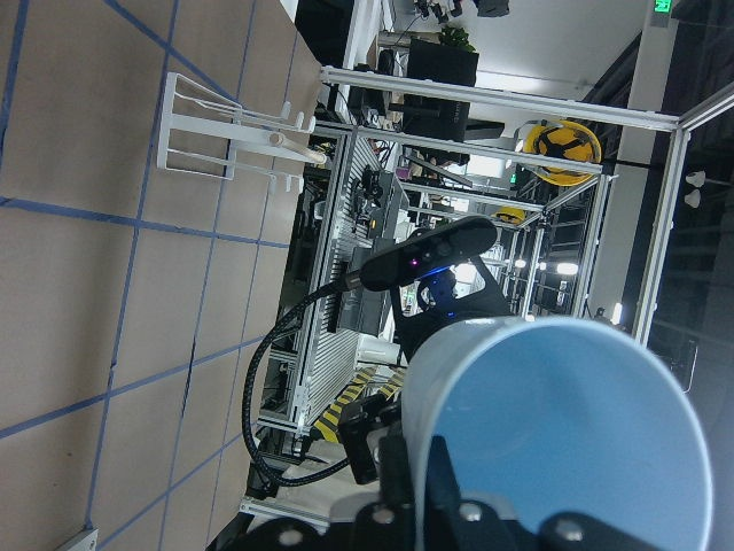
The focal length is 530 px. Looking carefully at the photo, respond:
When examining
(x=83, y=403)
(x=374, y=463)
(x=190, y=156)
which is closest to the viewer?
(x=374, y=463)

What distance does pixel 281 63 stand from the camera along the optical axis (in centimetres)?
112.5

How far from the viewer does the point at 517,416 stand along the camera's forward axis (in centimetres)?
20.5

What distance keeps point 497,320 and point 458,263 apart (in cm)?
14.6

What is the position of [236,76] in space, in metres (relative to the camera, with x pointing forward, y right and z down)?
(0.929, -0.233, -0.351)

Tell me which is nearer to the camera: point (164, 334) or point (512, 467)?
point (512, 467)

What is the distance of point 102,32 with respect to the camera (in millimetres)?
585

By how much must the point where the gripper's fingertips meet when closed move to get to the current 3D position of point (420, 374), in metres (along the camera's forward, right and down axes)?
(0.021, 0.005, -0.024)

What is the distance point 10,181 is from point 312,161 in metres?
0.492

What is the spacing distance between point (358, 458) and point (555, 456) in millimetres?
81

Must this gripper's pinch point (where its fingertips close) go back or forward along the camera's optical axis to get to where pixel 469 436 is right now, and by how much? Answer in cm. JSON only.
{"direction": "forward", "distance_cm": 4.8}

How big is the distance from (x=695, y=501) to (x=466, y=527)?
8.6 centimetres

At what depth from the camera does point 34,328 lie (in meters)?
0.575

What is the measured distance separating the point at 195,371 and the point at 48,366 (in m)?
0.404

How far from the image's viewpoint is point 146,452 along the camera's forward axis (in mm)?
873

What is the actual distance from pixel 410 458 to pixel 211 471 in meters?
1.173

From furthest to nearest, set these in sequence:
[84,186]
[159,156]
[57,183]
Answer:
[159,156] → [84,186] → [57,183]

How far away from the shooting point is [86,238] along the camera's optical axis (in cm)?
62.7

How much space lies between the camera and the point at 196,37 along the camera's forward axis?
2.541 ft

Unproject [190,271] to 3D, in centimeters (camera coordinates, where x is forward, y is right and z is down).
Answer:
(90.3, -30.4, -1.1)

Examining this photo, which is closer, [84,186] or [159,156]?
[84,186]

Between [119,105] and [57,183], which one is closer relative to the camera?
[57,183]

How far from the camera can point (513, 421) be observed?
205 millimetres

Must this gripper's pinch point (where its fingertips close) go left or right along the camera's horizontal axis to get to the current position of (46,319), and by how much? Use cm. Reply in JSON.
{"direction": "left", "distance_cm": 37.2}

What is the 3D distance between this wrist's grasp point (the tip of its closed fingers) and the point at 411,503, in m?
0.040

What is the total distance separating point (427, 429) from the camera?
0.138 meters

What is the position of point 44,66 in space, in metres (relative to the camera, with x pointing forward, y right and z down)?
(0.516, -0.317, -0.206)
